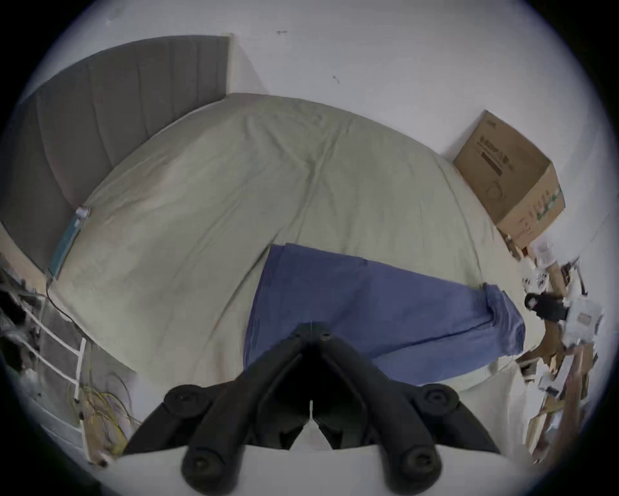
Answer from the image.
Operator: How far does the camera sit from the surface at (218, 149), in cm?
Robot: Roughly 35.2 cm.
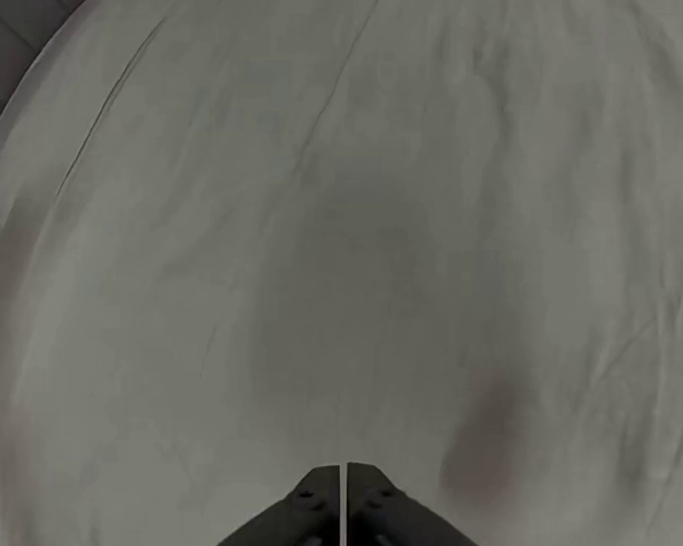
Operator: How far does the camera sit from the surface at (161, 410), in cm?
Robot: Roughly 18.4 cm.
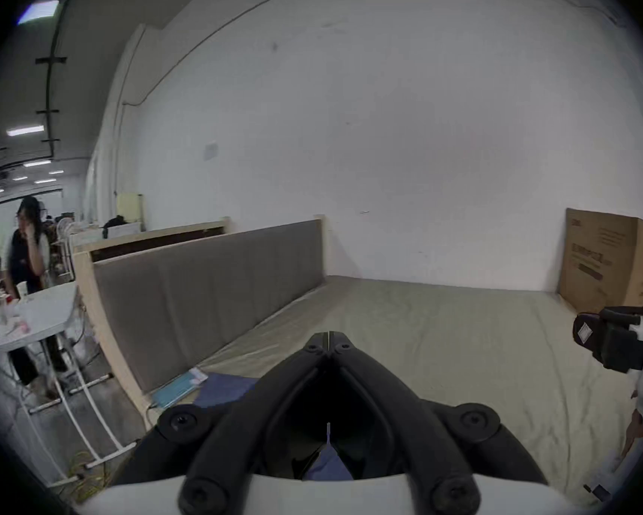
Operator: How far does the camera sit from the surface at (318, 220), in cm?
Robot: Roughly 122.0 cm.
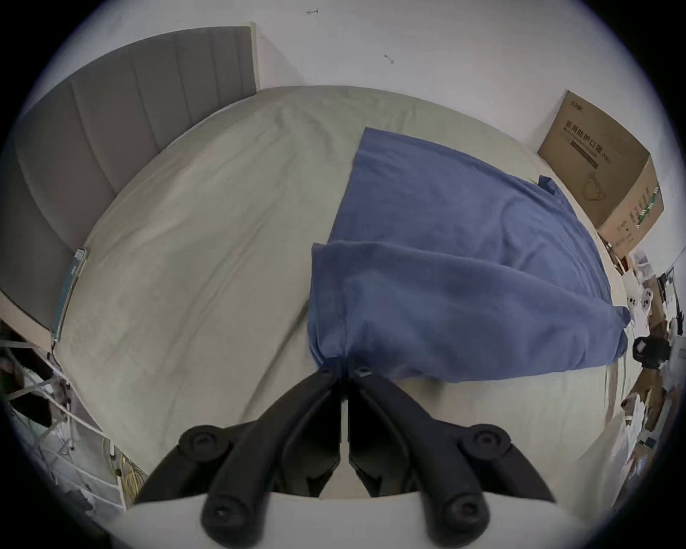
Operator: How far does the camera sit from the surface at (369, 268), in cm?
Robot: Roughly 15.4 cm.
